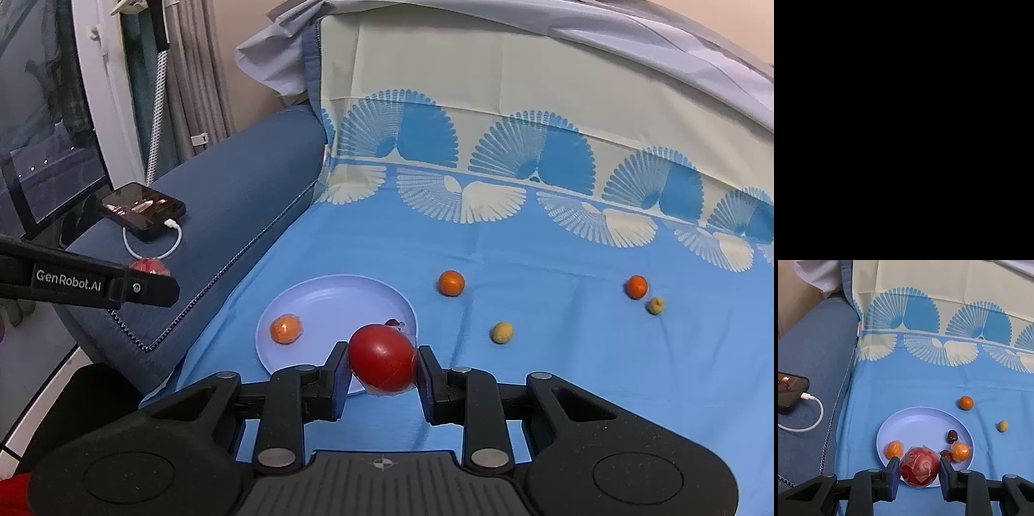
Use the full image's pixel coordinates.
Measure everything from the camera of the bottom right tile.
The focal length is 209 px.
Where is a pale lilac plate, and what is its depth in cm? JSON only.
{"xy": [918, 420], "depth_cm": 48.3}
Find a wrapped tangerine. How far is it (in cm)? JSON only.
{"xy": [894, 449], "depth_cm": 39.4}
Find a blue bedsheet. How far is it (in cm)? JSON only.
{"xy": [1024, 380], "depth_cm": 65.4}
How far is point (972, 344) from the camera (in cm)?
75.9
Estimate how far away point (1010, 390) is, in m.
0.606
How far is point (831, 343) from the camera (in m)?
0.464
